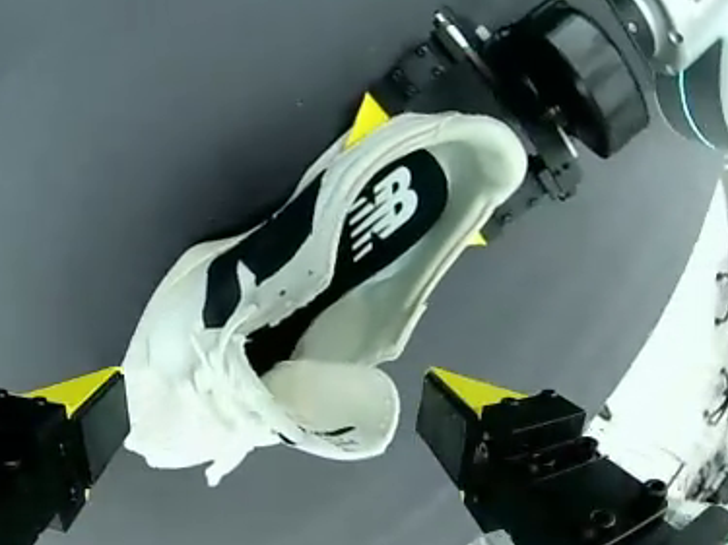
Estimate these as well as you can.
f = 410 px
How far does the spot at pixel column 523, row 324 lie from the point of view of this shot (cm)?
It's 35.9 centimeters away.
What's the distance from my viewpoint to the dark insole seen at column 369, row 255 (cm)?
The camera is 25.2 centimeters from the dark insole seen at column 369, row 255.
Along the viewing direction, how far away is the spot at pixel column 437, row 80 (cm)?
About 21.7 centimeters.
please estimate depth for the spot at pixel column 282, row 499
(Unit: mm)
The spot at pixel column 282, row 499 sits about 317 millimeters away.
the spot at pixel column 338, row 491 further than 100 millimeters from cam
yes
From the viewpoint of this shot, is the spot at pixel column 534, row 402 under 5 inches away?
yes
